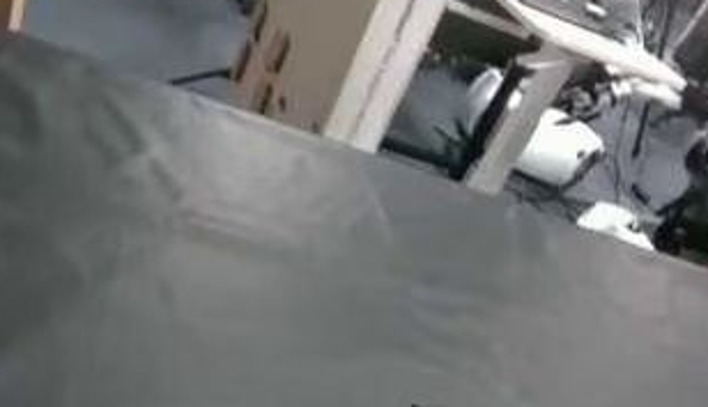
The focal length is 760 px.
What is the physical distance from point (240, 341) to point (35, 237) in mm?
128

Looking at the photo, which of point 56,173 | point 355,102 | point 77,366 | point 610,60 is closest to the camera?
point 77,366

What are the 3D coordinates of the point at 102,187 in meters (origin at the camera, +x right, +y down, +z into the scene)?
(-0.160, -0.010, 0.464)

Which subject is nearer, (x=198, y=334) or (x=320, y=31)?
(x=198, y=334)

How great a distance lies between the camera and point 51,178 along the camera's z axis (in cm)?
45.0

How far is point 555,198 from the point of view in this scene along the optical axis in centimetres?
314.2

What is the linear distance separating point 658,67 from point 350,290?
4.328 feet

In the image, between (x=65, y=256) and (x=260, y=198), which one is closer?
(x=65, y=256)

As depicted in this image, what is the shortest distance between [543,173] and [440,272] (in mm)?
2627

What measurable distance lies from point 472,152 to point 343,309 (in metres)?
2.296

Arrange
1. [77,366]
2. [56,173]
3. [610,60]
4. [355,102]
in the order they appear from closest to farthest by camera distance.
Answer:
[77,366], [56,173], [355,102], [610,60]

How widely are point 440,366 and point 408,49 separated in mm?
915

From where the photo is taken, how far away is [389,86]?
52.82 inches

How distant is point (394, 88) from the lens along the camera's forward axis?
1.345 m

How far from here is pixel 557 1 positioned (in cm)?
168.1

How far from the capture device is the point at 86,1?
284.8 centimetres

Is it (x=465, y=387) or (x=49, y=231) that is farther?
(x=465, y=387)

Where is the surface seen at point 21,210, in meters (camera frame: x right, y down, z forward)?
(-0.192, 0.004, 0.413)

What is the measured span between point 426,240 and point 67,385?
330 millimetres

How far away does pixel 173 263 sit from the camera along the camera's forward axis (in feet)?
1.429

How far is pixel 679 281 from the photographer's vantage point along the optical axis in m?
0.747

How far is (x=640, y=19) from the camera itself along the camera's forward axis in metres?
2.982

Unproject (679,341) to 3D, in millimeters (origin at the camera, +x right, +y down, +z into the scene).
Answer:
(259, 113, 644)
